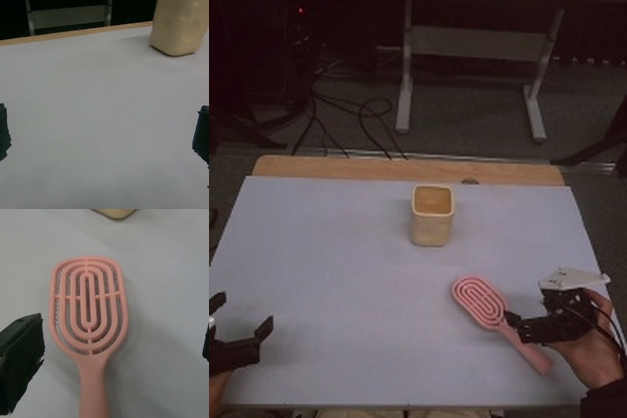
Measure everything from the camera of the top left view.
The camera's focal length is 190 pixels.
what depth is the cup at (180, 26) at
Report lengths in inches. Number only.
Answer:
14
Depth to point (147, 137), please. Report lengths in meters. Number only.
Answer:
0.22
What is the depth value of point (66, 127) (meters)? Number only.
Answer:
0.22
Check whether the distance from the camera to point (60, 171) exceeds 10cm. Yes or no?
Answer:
yes
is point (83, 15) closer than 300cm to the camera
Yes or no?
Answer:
yes
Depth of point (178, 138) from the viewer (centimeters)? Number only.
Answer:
22
